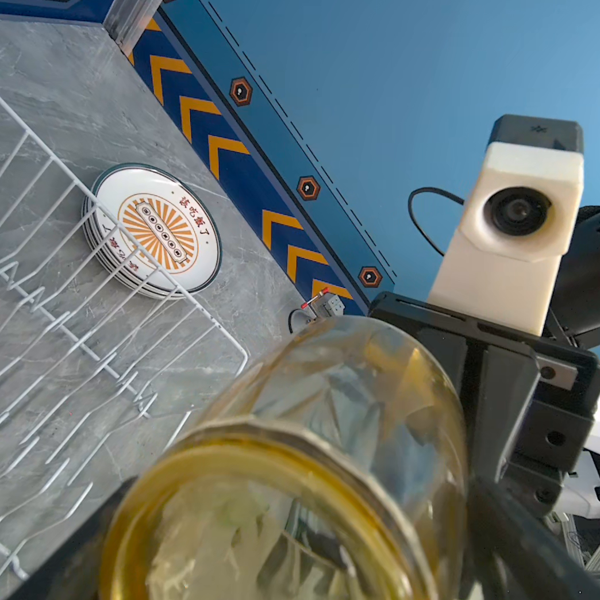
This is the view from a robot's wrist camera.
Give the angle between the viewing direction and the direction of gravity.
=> 55 deg
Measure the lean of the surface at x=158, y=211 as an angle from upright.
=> 88 deg
